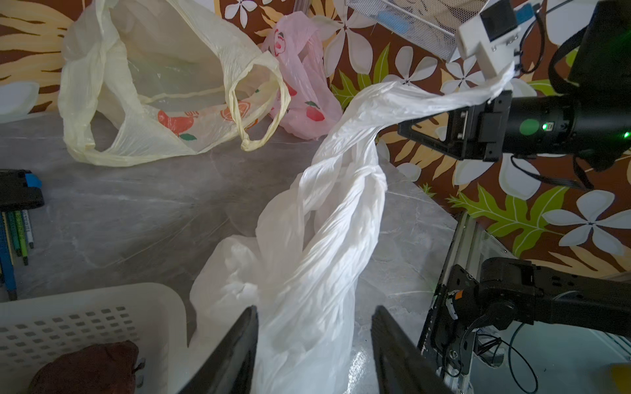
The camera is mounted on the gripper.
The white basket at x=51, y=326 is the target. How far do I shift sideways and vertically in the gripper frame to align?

Aligning the claw with the white basket at x=51, y=326 in gripper coordinates takes 22.2 centimeters left and 8.9 centimeters down.

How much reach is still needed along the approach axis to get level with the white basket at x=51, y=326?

The white basket at x=51, y=326: 5.7 centimeters.

